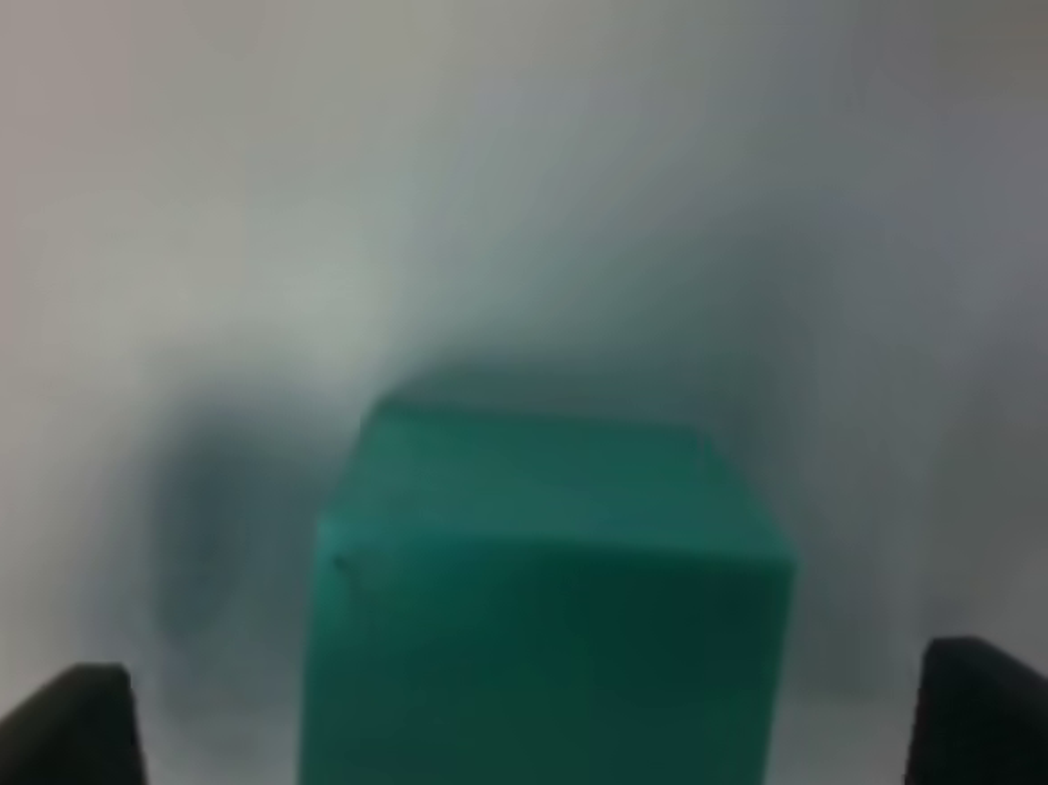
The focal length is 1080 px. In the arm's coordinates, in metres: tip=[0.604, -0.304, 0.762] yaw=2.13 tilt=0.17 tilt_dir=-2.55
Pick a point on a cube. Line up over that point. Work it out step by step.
Cube: pixel (549, 628)
Spot straight below the gripper: (513, 713)
Gap right in the picture ~ 0.003 m
Gap up in the picture ~ 0.017 m
Picture right, in the arm's axes = (cos(yaw), sin(yaw)) = (cos(2.13), sin(2.13)) = (-0.531, 0.848)
Picture up, in the arm's axes = (-sin(yaw), cos(yaw)) = (-0.848, -0.531)
Move = gap right * picture right + gap up * picture up = 0.003 * (-0.531, 0.848) + 0.017 * (-0.848, -0.531) = (-0.016, -0.006) m
Target = tip + move = (0.604, -0.304) + (-0.016, -0.006) = (0.588, -0.310) m
Distance to move = sqrt((-0.016)**2 + (-0.006)**2) = 0.017 m
Lined up before moving (within 0.02 m)? 0.017 < 0.02, so yes
